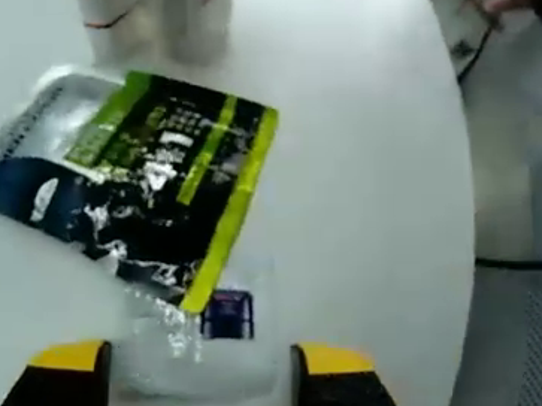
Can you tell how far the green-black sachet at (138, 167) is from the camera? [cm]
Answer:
14.7 centimetres
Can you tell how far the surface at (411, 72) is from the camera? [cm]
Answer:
24.2 centimetres
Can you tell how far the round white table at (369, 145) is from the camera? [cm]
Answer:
19.0 centimetres
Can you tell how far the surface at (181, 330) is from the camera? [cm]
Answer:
12.2 centimetres
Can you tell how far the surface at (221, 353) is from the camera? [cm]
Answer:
12.2 centimetres
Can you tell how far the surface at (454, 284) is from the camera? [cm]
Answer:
16.1 centimetres
